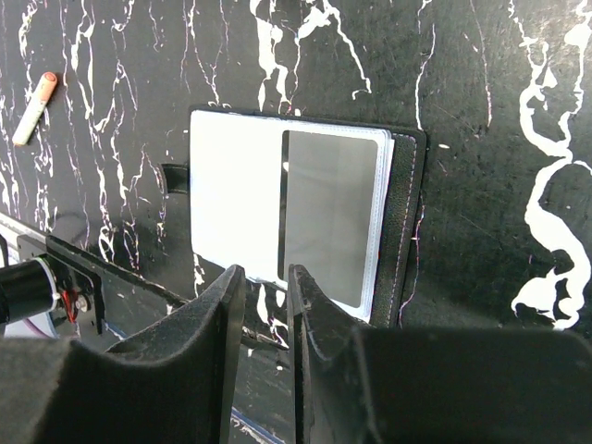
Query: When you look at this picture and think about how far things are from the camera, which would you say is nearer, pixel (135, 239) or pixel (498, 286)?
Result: Pixel (498, 286), I think.
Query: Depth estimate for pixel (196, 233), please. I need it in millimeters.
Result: 270 mm or so.
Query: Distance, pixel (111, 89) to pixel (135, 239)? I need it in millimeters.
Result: About 124 mm apart.
